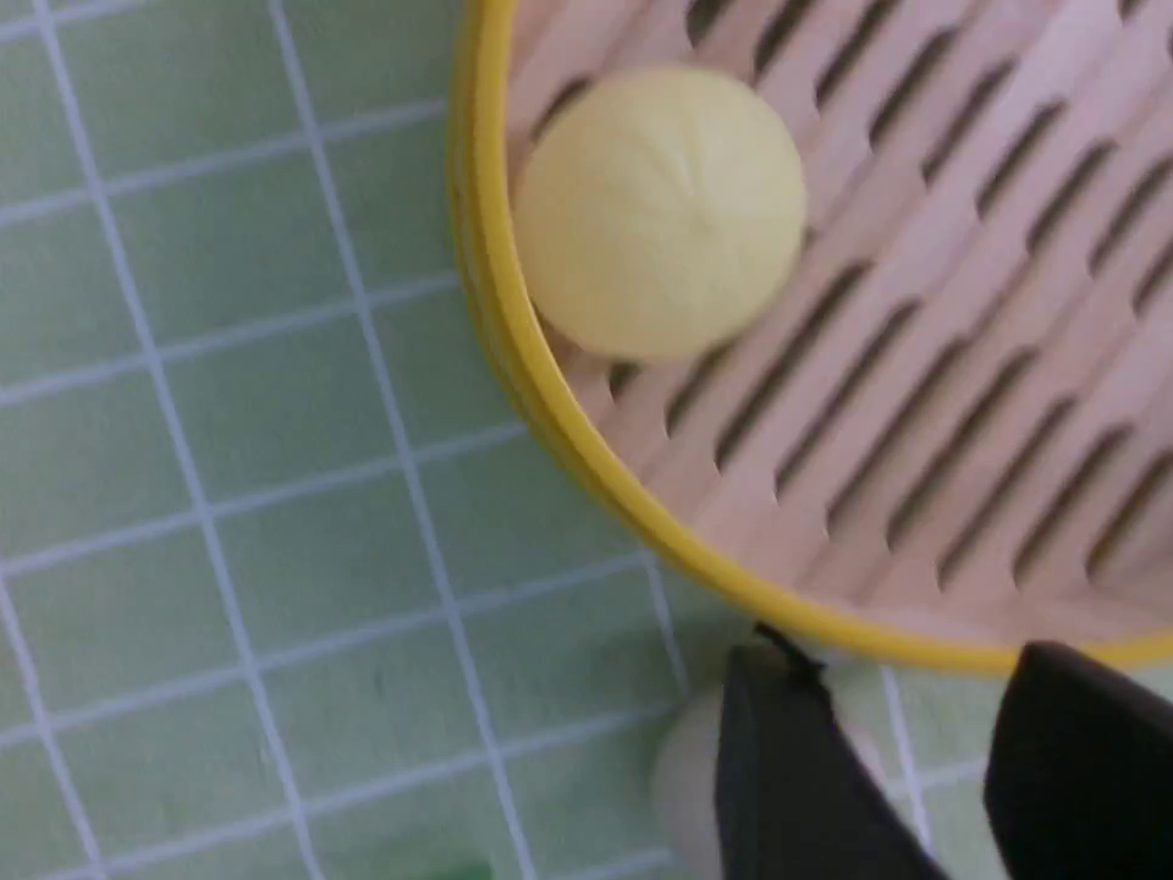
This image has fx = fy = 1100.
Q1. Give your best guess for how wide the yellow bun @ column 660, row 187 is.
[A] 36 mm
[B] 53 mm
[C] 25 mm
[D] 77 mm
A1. B

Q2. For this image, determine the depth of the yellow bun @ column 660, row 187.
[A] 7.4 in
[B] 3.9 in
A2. A

